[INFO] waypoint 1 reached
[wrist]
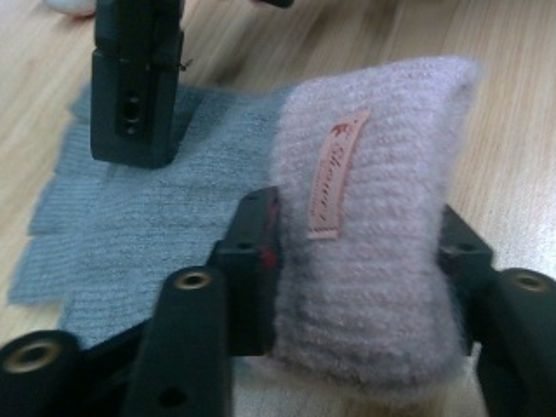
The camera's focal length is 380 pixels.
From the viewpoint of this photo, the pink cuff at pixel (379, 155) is 87 mm away.
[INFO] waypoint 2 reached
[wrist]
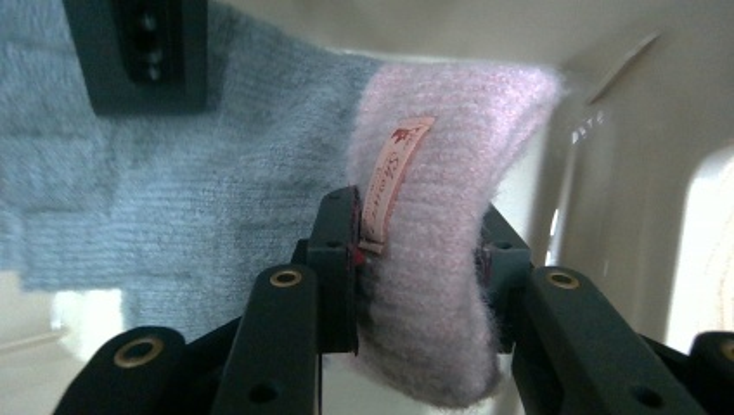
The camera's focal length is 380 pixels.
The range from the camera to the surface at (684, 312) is 133 mm.
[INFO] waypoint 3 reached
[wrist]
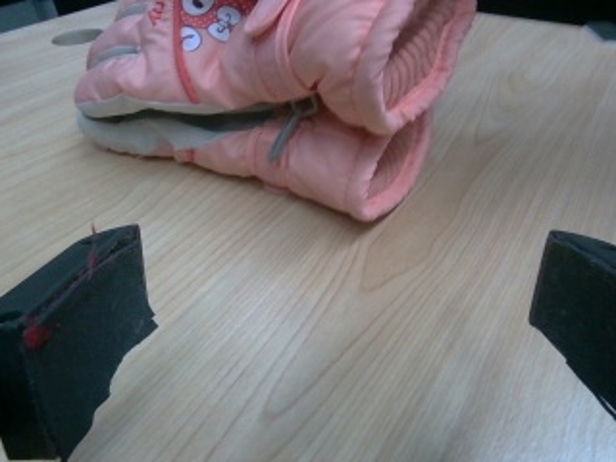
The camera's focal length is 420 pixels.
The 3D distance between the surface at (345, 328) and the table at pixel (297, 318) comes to 17 mm.
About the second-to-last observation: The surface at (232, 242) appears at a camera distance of 101 mm.
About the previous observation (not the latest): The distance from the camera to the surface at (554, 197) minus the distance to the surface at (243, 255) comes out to 47 mm.
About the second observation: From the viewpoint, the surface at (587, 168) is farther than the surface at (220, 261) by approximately 45 mm.
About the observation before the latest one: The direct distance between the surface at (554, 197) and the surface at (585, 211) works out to 12 mm.
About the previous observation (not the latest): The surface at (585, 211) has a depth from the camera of 144 mm.
